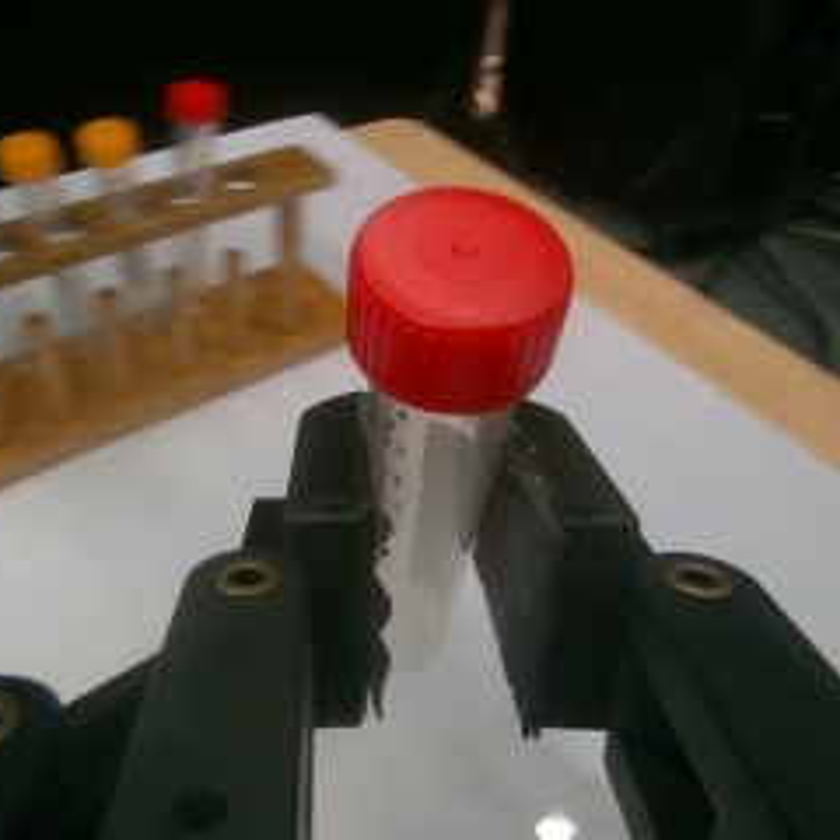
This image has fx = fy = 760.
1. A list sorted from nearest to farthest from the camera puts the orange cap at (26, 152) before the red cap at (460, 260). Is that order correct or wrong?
wrong
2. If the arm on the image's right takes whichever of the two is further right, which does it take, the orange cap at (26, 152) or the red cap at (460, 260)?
the red cap
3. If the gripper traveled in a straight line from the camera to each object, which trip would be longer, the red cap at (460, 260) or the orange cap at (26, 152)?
the orange cap
